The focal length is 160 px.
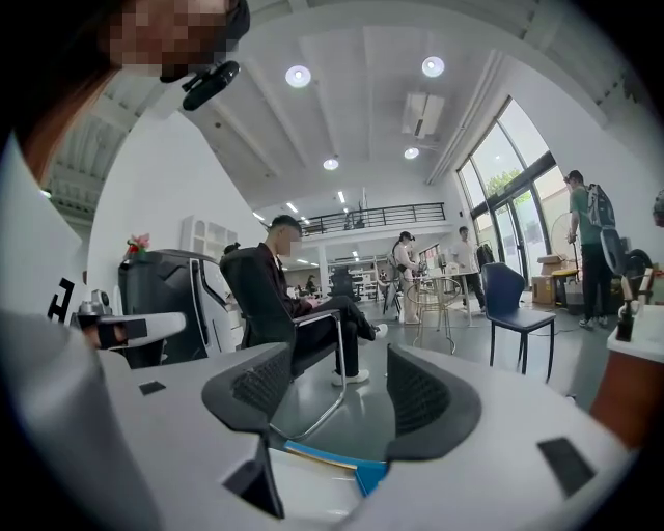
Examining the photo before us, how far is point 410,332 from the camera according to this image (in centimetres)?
212.7

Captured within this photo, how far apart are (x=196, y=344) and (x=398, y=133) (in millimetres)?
6732

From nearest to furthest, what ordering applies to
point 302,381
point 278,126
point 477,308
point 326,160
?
1. point 302,381
2. point 477,308
3. point 278,126
4. point 326,160

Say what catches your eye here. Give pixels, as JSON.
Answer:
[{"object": "squeegee", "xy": [348, 463]}]

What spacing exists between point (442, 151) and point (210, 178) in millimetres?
6866

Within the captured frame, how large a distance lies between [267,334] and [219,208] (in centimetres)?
291.4

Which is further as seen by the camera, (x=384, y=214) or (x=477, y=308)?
(x=384, y=214)

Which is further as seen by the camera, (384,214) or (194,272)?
(384,214)

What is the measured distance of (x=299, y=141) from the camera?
14.435ft

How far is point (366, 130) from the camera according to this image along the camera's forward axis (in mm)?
4079

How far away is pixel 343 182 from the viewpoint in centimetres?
588.9

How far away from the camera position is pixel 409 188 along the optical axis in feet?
19.18

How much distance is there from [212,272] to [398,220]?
6509mm

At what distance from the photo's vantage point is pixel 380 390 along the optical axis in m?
0.92

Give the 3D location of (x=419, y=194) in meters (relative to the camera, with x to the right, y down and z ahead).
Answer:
(3.674, -3.051, 5.884)

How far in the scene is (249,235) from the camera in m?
3.35

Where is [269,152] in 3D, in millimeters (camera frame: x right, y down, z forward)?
(-2296, -4026, 4658)

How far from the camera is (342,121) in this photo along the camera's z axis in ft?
12.39
